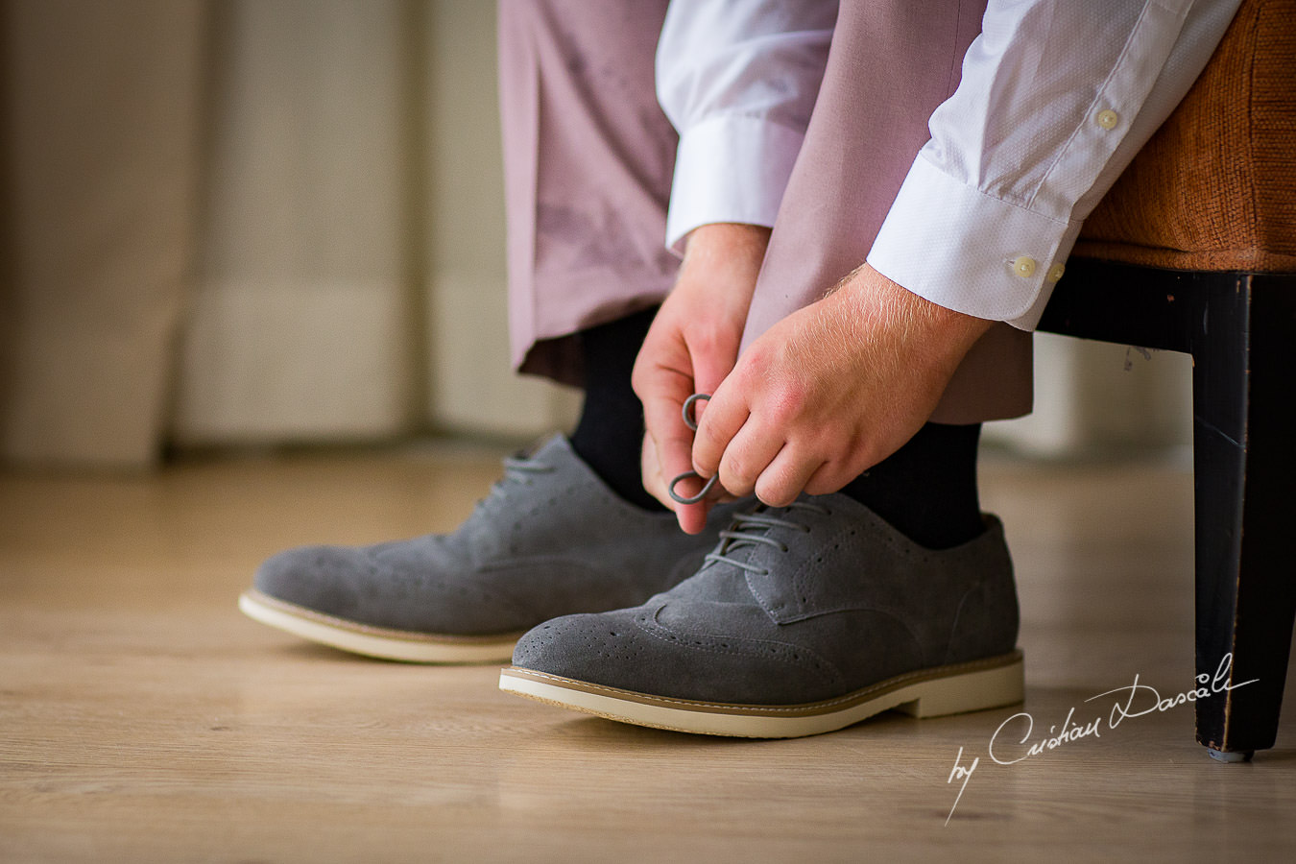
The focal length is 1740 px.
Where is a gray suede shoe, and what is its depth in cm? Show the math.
Location: (792, 631)
Opposite edges: (500, 674), (1014, 604)
Size in the image = √((1014 - 500)² + (674 - 604)²) = 519 px
Real size ≈ 29.0 cm
Depth = focal length · real size / size in the image = 1740 · 29.0 / 519 = 97.2 cm
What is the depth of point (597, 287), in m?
1.182
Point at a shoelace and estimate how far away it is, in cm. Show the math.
Location: (751, 539)
Opposite edges: (703, 564), (818, 504)
Size in the image = √((818 - 703)² + (564 - 504)²) = 130 px
Real size ≈ 7.6 cm
Depth = focal length · real size / size in the image = 1740 · 7.6 / 130 = 101.7 cm
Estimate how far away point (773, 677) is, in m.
0.954
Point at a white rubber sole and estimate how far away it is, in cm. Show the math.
Location: (787, 716)
Opposite edges: (503, 689), (1024, 689)
Size in the image = 1024 - 503 = 521 px
Real size ≈ 28.7 cm
Depth = focal length · real size / size in the image = 1740 · 28.7 / 521 = 95.9 cm
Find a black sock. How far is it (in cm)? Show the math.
Location: (613, 408)
Opposite edges: (611, 323), (621, 496)
Size in the image = √((621 - 611)² + (496 - 323)²) = 173 px
Real size ≈ 11.7 cm
Depth = focal length · real size / size in the image = 1740 · 11.7 / 173 = 117.7 cm
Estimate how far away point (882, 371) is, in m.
0.907
